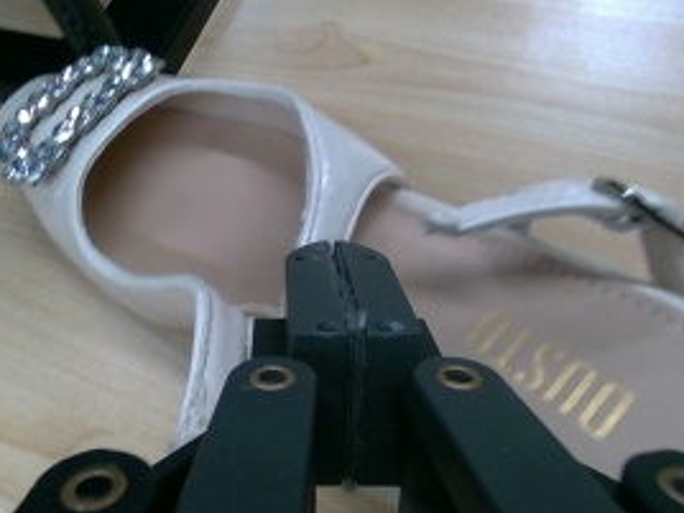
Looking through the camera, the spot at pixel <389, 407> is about 8.0cm away.
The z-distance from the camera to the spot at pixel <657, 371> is 12.0cm.
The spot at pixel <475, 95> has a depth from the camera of 20.3cm.
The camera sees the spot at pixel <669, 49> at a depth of 20.5cm.
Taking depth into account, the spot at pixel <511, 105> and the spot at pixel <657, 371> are 11.0cm apart.
